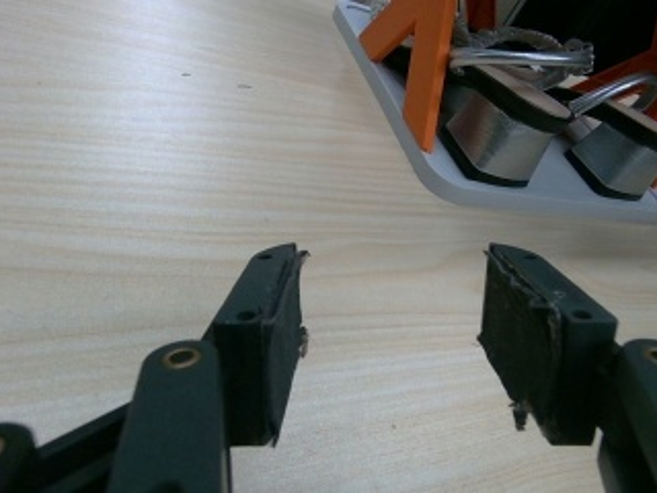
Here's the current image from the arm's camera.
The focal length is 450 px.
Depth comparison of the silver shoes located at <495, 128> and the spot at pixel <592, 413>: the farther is the silver shoes located at <495, 128>.
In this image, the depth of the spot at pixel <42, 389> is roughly 13.0 centimeters.
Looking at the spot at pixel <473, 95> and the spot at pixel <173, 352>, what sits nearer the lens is the spot at pixel <173, 352>.
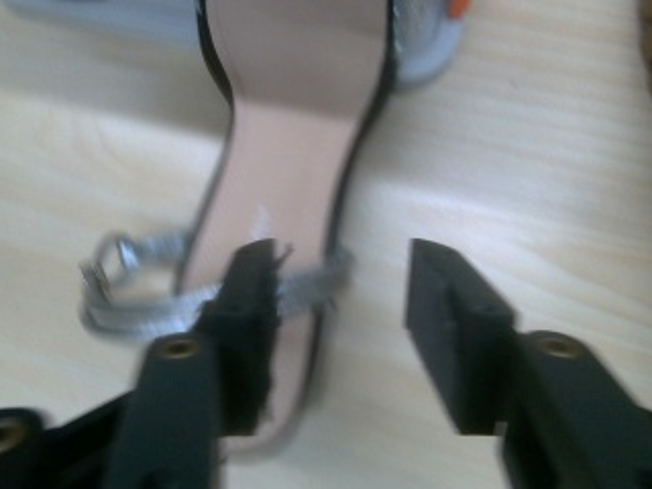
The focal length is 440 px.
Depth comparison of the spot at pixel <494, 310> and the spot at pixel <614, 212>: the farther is the spot at pixel <614, 212>.
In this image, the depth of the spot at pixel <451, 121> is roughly 19.2 centimeters.
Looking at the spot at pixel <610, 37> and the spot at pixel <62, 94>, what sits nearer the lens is the spot at pixel <610, 37>.
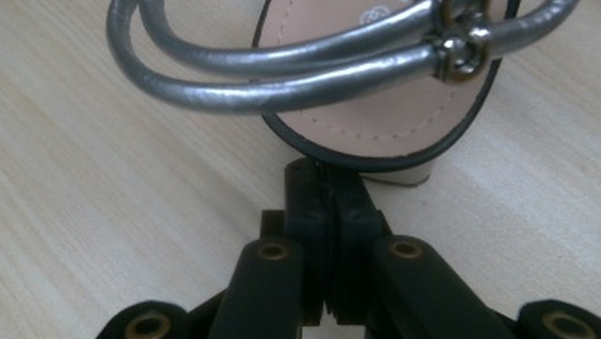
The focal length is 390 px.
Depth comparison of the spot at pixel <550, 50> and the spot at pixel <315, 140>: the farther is the spot at pixel <550, 50>.
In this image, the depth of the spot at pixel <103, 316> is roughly 13.6 centimeters.
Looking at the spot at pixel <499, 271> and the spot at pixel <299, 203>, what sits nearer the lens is the spot at pixel <299, 203>.
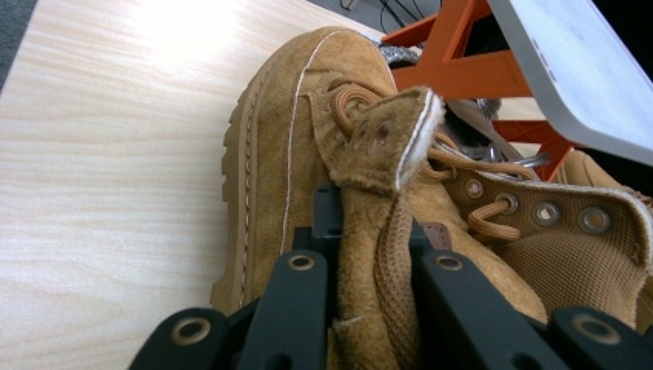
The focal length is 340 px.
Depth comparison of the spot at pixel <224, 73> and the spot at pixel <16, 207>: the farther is the spot at pixel <224, 73>.
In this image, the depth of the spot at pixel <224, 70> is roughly 30.4 centimeters.
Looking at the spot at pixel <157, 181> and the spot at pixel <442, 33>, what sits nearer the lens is the spot at pixel <157, 181>.
